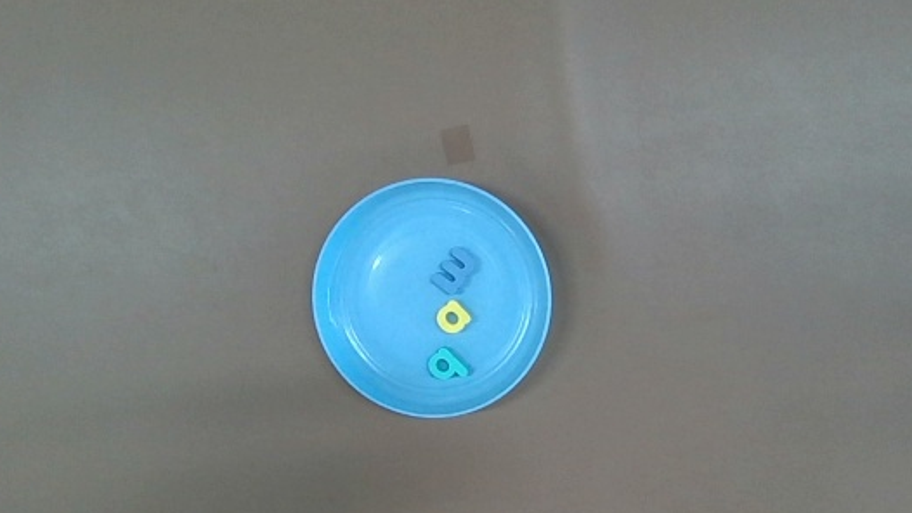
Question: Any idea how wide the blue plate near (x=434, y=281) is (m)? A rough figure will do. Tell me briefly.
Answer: Measured across, the blue plate near (x=434, y=281) comes to 0.20 metres.

